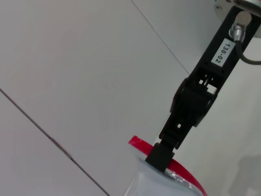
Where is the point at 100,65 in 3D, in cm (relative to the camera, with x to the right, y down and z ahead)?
(-5.3, -6.4, 47.4)

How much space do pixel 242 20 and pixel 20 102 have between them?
1.063 ft

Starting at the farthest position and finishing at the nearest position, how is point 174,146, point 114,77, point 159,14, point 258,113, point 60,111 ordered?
1. point 159,14
2. point 114,77
3. point 60,111
4. point 258,113
5. point 174,146

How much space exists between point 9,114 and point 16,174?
0.085m

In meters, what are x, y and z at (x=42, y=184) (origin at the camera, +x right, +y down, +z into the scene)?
(-0.126, 0.125, 0.369)

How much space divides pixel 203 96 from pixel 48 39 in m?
0.335

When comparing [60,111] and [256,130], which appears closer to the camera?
[256,130]

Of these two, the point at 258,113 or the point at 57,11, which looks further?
the point at 57,11

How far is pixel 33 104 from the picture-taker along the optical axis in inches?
15.22

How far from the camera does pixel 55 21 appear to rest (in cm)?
43.9

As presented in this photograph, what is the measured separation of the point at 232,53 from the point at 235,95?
0.250 meters

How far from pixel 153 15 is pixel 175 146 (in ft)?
1.534

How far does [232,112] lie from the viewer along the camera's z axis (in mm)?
386

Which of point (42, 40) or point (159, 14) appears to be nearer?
point (42, 40)

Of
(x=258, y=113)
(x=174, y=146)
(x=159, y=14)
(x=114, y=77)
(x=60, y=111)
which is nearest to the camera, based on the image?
(x=174, y=146)

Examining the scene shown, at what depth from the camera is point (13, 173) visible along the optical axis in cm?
35.0

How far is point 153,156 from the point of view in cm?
19.6

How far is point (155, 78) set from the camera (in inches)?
21.69

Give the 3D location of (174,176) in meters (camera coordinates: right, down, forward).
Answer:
(0.037, 0.062, 0.198)

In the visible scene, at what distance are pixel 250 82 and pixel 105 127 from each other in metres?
0.256

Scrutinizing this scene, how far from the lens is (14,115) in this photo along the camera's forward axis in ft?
1.206

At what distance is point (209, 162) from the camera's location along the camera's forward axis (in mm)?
342

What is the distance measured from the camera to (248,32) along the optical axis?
0.182m
